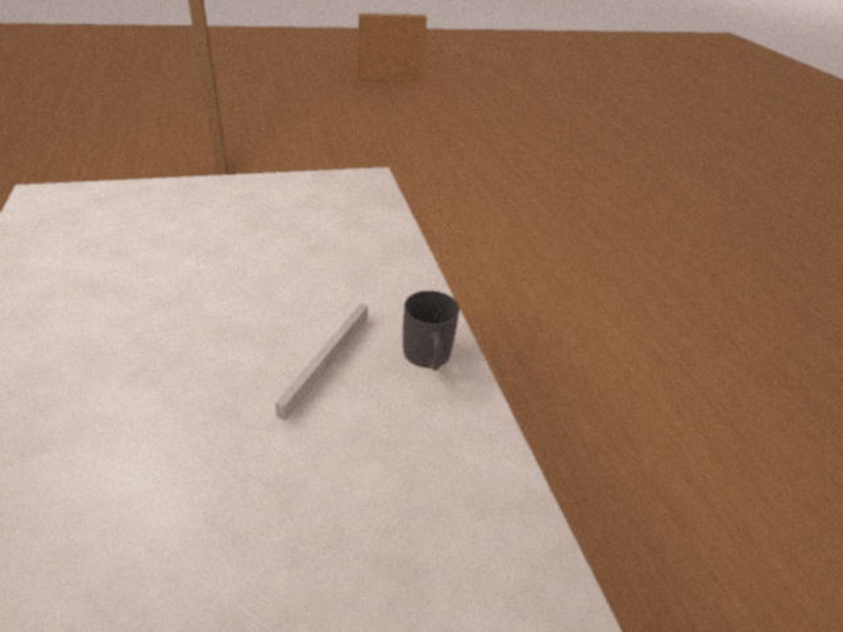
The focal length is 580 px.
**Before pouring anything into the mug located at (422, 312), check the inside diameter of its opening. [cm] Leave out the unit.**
6.6

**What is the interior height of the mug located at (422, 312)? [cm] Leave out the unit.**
7.3

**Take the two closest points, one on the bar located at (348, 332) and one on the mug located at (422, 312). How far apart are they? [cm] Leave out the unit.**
6.6

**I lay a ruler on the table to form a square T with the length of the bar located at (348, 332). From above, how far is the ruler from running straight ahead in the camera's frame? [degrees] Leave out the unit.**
67

